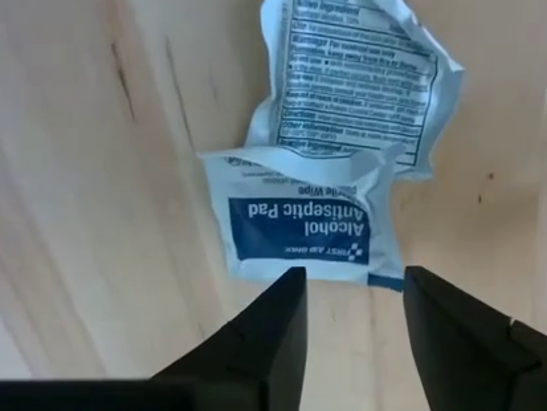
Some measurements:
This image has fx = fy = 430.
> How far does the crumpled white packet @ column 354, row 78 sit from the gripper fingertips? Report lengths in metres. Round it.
0.05 metres
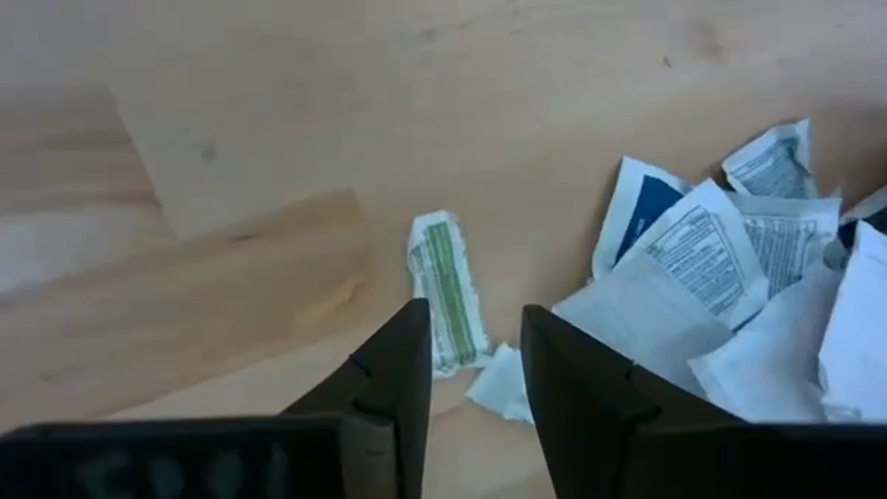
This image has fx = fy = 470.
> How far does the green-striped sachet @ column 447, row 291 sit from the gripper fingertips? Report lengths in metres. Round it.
0.04 metres
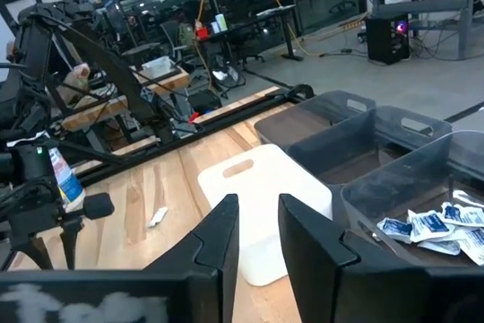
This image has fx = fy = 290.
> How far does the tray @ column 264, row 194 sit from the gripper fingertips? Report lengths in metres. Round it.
0.36 metres
